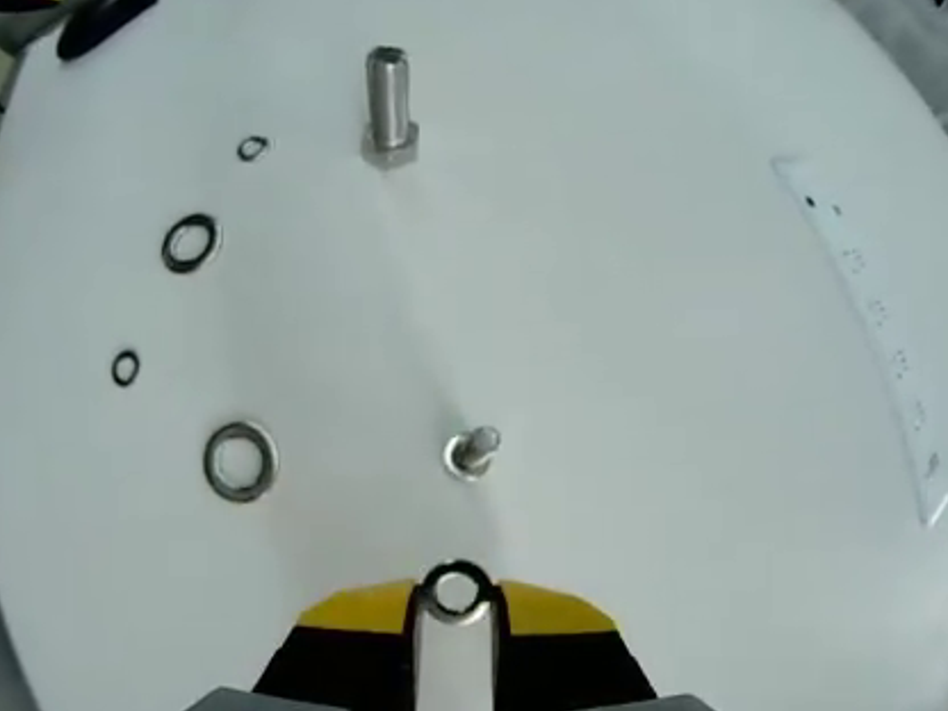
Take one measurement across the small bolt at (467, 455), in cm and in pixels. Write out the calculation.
Actual span ≈ 2.7 cm
Edges: (450, 473), (494, 429)
Span in the image = √((494 - 450)² + (473 - 429)²) = 62 px
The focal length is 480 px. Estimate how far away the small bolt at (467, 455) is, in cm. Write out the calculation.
Distance from the camera = focal length · actual span / span in the image = 480 · 2.7 / 62 = 20.9 cm
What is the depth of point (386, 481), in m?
0.20
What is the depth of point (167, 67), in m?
0.26
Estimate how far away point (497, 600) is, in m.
0.10
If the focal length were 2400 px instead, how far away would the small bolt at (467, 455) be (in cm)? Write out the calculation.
Distance from the camera = focal length · actual span / span in the image = 2400 · 2.7 / 62 = 104.5 cm
